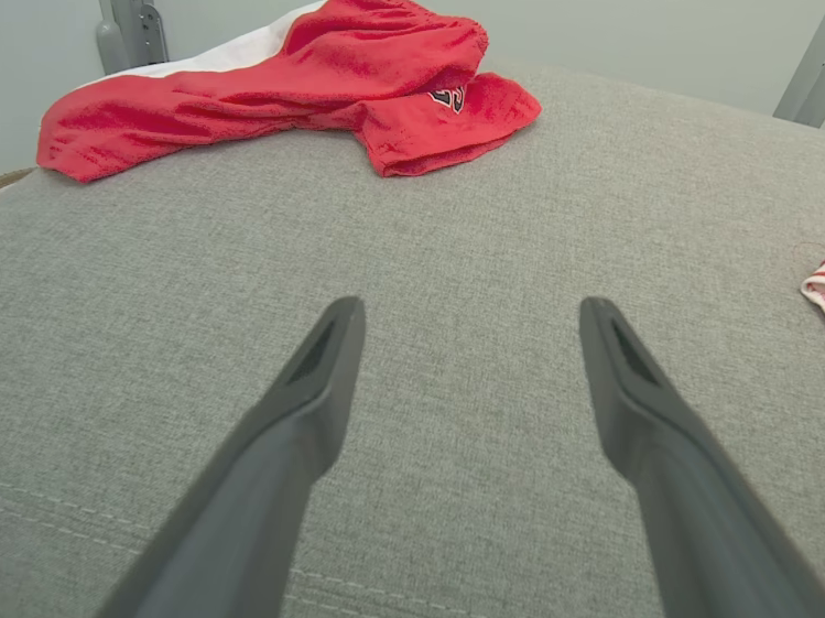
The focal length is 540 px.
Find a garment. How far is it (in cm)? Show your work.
Position in the image: (359, 66)
Opposite edges: (76, 90), (513, 82)
Apparent size = √((513 - 76)² + (90 - 82)²) = 437 px
True size ≈ 27.5 cm
Distance from the camera = focal length · true size / apparent size = 540 · 27.5 / 437 = 34.0 cm
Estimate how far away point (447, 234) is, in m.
0.266
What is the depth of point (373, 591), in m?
0.172
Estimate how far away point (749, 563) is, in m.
0.057
